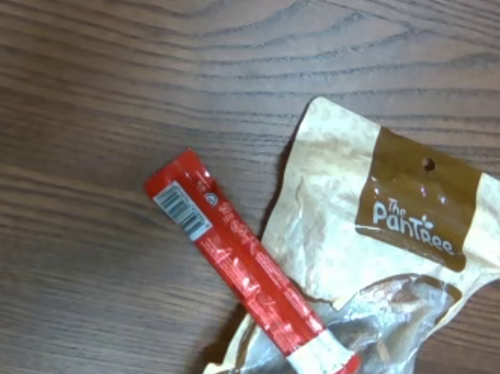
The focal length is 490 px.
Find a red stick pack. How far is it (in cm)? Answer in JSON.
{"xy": [182, 186], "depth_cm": 26.4}
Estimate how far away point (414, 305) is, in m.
0.278
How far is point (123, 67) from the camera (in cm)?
25.2
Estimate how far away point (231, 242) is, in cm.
26.6
